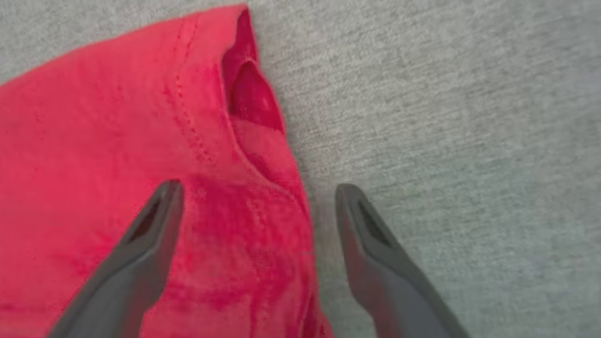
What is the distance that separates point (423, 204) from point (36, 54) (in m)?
0.14

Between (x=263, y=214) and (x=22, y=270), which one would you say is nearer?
(x=263, y=214)

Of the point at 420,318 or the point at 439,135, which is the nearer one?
the point at 420,318

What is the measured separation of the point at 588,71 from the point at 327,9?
6.3cm

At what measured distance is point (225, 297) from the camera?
0.389 ft

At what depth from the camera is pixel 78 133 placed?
12.0 centimetres

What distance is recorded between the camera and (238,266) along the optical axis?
0.381 ft

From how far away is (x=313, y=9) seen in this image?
107mm

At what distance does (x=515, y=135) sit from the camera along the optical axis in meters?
0.10

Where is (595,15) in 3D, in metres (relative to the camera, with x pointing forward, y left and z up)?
(0.094, -0.067, 0.035)

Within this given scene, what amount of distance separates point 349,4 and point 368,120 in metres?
0.03

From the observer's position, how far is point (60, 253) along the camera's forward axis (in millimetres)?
133

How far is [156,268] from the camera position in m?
0.08

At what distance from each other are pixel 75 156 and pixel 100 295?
0.253 ft

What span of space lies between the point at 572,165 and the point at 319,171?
0.06 meters

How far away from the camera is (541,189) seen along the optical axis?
10.1cm

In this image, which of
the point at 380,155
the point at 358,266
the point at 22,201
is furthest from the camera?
the point at 22,201

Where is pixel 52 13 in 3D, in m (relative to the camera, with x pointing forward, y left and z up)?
(0.127, 0.091, 0.058)

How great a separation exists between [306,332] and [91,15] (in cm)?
12.6

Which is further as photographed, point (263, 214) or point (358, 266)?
point (263, 214)

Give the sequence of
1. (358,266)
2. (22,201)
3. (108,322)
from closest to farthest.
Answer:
(108,322), (358,266), (22,201)

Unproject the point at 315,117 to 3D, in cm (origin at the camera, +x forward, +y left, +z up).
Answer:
(11.0, -0.4, 1.5)

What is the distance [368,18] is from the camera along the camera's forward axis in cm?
10.4
